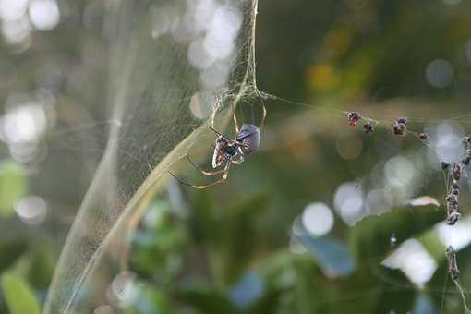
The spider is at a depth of 61.6 centimeters.
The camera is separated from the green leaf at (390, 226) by 67.6 centimeters.
